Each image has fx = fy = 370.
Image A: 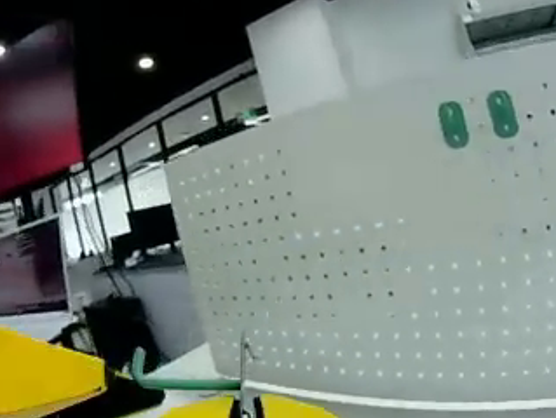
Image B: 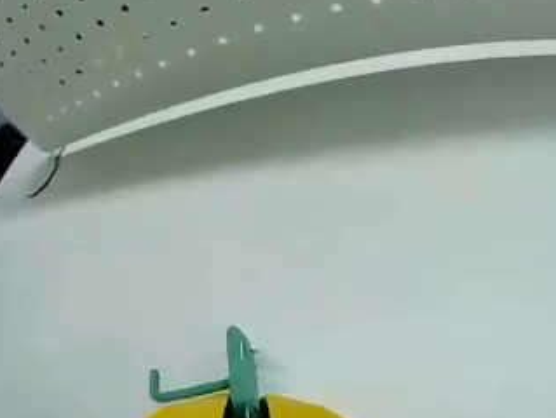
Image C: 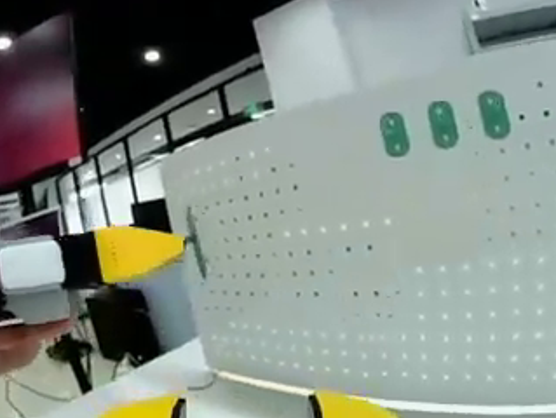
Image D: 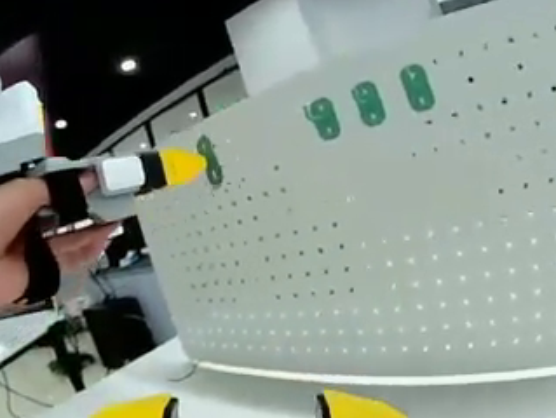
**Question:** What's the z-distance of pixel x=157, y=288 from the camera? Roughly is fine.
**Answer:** Around 241 cm.

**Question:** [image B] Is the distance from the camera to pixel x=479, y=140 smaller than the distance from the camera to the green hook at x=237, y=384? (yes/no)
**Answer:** no

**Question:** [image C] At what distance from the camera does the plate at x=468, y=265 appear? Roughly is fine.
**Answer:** The camera is 33 cm from the plate at x=468, y=265.

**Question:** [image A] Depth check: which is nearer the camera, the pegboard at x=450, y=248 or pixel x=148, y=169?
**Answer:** The closer one is the pegboard at x=450, y=248.

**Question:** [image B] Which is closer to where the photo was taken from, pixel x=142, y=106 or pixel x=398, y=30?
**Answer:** Pixel x=398, y=30 sits closer.

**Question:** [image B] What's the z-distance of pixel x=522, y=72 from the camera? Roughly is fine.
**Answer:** It's roughly 17 cm from the lens.

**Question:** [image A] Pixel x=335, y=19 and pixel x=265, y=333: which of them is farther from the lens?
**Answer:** Pixel x=335, y=19 is the farther one.

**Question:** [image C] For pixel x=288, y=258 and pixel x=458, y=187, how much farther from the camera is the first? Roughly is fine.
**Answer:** Pixel x=288, y=258 is 13 cm farther back.

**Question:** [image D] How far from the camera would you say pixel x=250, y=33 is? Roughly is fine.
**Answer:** Looks like 286 cm.

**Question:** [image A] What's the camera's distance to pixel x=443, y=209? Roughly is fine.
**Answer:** Around 34 cm.

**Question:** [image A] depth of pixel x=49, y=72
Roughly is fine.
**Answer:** Its depth is about 61 cm.

